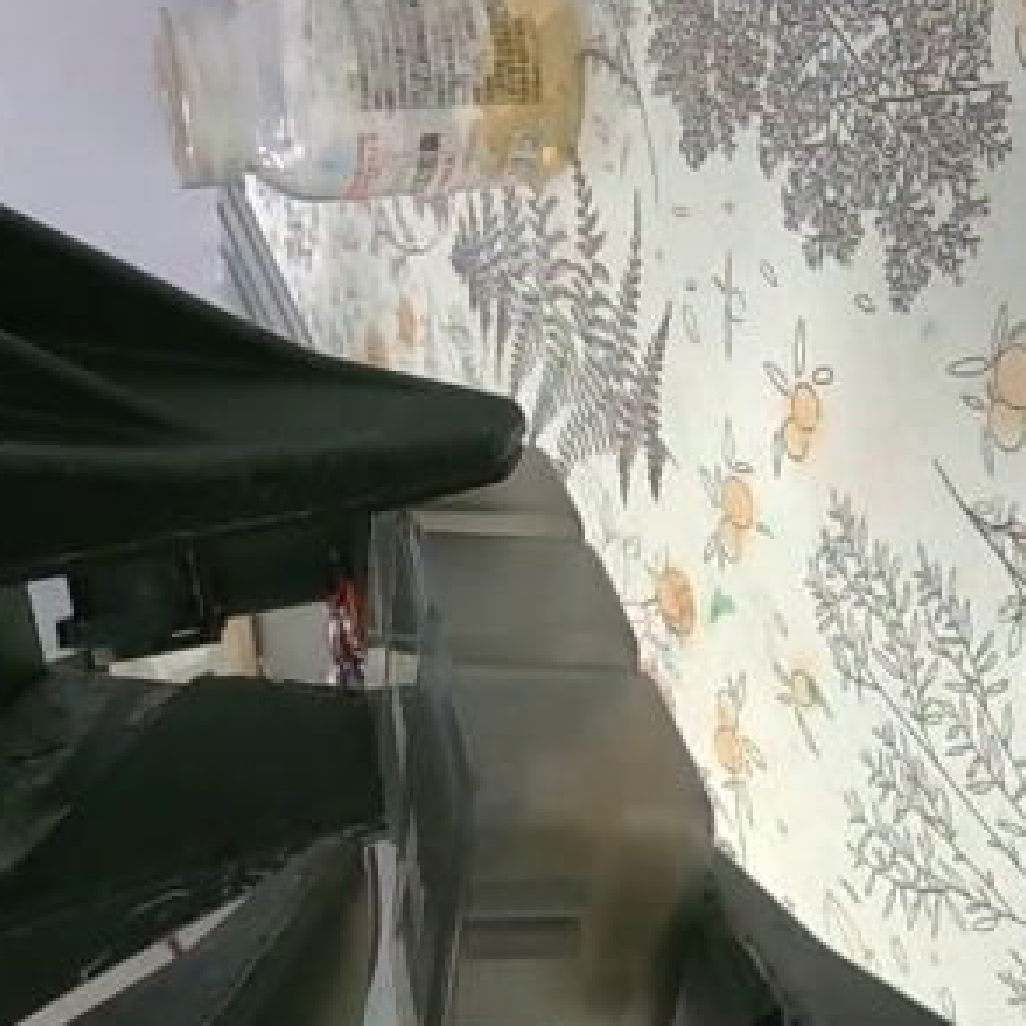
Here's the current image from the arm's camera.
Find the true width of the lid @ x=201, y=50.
20 millimeters
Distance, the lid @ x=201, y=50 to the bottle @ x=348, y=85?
33 millimeters
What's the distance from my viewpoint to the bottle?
310 millimeters
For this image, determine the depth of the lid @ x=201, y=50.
301 millimeters
